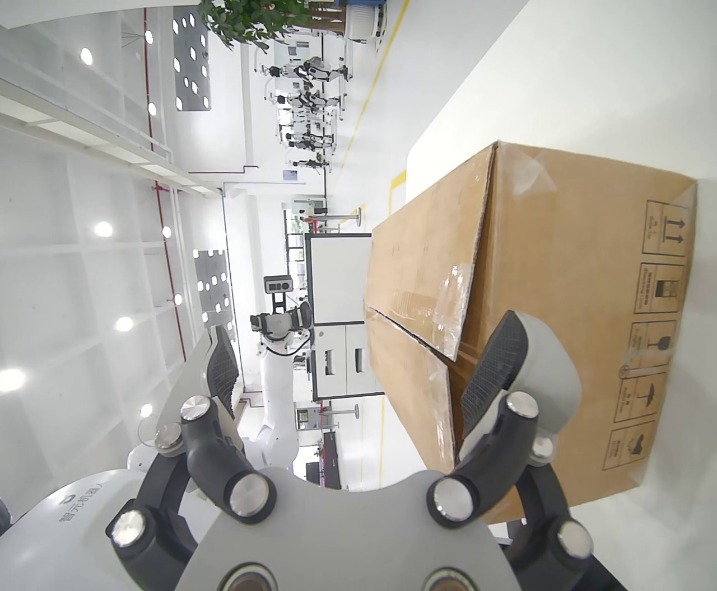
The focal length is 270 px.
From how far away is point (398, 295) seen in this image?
0.948 ft

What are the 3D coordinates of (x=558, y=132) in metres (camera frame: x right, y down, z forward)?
(0.217, -0.180, 0.271)

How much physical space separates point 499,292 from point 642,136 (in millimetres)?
197

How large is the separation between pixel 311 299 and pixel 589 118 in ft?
3.163

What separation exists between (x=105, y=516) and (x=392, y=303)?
452mm

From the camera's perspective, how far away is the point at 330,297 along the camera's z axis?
111.1cm

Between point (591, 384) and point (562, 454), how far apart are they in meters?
0.051

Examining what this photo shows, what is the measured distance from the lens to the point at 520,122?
0.327m

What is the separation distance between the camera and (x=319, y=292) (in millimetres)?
1099

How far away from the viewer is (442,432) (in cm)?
16.0

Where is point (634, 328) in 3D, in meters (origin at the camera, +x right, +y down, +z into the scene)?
(0.187, 0.017, 0.172)

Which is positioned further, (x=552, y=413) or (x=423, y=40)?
(x=423, y=40)

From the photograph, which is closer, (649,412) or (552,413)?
(552,413)

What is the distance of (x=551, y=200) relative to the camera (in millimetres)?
151

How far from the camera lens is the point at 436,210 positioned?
213 millimetres

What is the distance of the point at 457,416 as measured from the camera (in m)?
0.148

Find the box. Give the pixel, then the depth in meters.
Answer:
[560,280], 0.159 meters

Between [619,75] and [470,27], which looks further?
[470,27]
